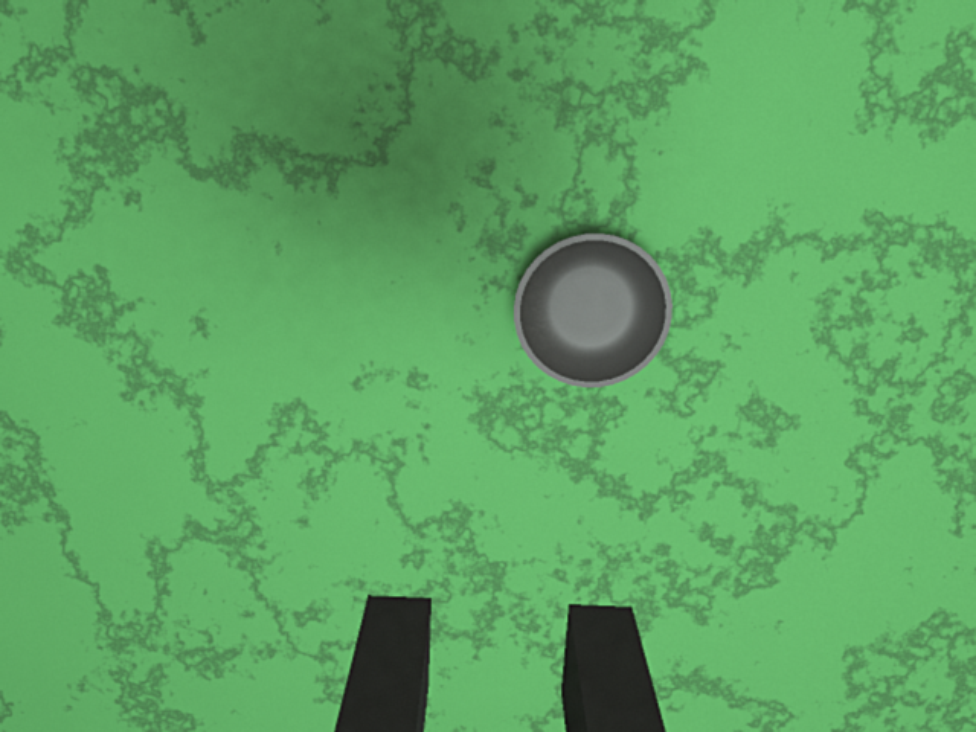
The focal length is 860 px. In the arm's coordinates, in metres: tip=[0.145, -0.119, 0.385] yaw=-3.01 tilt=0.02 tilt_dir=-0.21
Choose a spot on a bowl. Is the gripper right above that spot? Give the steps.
Bowl: at (592, 310)
Going straight down, the gripper lands at: (507, 297)
Offset right in the picture ≈ 0.044 m
Offset up in the picture ≈ -0.003 m
Picture right, in the arm's axes = (cos(yaw), sin(yaw)) = (cos(-3.01), sin(-3.01)) = (-0.991, -0.131)
Picture up, in the arm's axes = (-sin(yaw), cos(yaw)) = (0.131, -0.991)
Move = offset right * picture right + offset up * picture up = 0.044 * (-0.991, -0.131) + (-0.003) * (0.131, -0.991) = (-0.044, -0.003) m
Target = tip + move = (0.145, -0.119) + (-0.044, -0.003) = (0.101, -0.122) m
Distance to move = sqrt((-0.044)^2 + (-0.003)^2) = 0.044 m
Lined up (within 0.02 m)? 0.044 >= 0.02, so no
